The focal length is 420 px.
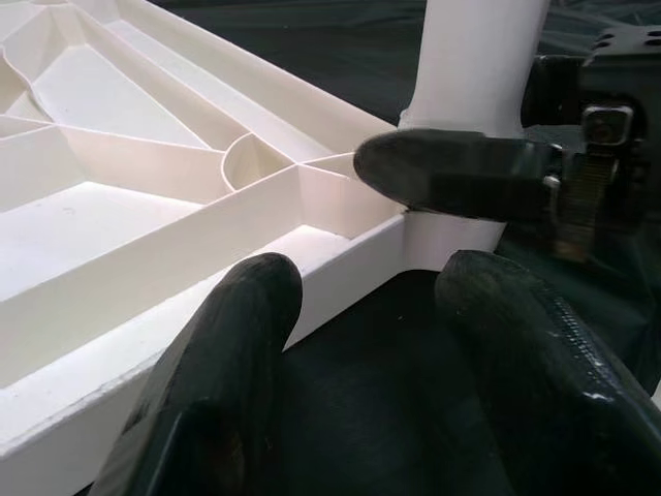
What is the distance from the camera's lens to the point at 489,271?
0.081 m

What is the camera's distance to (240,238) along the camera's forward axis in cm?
15.1

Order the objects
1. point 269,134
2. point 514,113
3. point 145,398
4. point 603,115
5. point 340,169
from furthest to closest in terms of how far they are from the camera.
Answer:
point 269,134
point 340,169
point 514,113
point 603,115
point 145,398

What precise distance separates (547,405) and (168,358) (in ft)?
0.188

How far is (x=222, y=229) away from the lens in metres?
0.143

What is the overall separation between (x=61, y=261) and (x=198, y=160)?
0.222 feet

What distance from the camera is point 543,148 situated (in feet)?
0.369

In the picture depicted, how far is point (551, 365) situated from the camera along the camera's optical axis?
0.198 ft

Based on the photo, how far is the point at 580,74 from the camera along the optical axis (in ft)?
0.358

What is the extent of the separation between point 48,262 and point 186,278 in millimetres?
67

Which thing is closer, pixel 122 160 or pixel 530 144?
pixel 530 144

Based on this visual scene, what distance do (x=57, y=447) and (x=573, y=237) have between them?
13.5 centimetres

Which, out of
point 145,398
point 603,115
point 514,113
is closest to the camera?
point 145,398

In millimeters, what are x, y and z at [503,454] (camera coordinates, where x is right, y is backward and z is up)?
(30, -76, -37)

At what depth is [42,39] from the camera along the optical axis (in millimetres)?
315

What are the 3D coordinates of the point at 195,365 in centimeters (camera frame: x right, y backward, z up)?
(-2.0, -6.0, -1.7)

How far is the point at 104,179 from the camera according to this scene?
19.3cm

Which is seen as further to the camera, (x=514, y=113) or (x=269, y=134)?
(x=269, y=134)

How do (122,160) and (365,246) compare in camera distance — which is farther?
(122,160)

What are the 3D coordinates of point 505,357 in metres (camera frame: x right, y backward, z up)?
(0.029, -0.072, -0.018)

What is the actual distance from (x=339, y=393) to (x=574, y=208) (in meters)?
0.087

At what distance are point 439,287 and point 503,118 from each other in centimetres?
6.4

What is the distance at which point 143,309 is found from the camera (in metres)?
0.138
